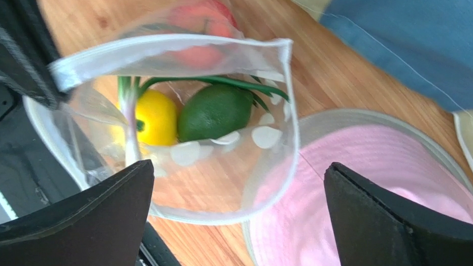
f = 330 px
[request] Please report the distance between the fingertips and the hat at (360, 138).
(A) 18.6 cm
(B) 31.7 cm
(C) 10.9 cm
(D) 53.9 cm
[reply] A
